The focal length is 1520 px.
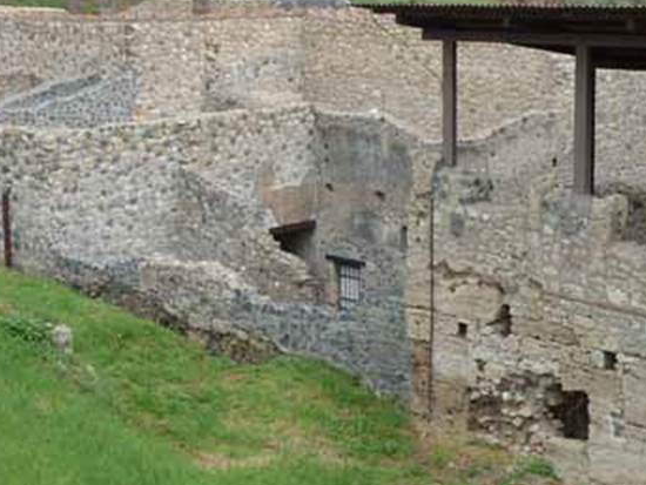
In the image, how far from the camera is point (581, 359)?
14754mm

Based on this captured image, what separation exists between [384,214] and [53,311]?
8177 mm

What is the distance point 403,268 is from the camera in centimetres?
2319

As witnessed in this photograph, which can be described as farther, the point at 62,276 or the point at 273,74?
the point at 273,74

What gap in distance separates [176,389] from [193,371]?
79cm

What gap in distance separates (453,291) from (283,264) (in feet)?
17.5

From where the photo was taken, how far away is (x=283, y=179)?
83.4 feet

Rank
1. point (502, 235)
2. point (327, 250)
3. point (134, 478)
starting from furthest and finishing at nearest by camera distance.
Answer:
point (327, 250) > point (502, 235) > point (134, 478)

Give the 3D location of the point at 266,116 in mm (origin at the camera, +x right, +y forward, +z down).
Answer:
(-926, 24739, -2046)

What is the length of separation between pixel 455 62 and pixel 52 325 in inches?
208

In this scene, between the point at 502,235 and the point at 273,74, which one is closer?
the point at 502,235

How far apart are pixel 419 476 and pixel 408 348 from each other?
2.35m

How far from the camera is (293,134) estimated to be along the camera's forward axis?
25428 millimetres

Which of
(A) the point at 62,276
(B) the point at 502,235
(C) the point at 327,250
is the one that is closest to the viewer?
(B) the point at 502,235

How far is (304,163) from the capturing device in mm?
25785

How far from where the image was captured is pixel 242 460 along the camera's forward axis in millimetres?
14904

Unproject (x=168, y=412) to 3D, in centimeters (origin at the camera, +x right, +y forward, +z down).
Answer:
(-162, 1606, 179)

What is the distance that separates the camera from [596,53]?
1672 centimetres

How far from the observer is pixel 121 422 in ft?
49.7

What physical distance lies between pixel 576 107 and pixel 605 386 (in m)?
2.80

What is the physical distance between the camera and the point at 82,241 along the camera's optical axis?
70.7ft

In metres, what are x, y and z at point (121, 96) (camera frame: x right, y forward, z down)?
(-3.53, 26.76, -2.56)

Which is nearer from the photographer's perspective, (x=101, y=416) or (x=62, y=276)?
(x=101, y=416)
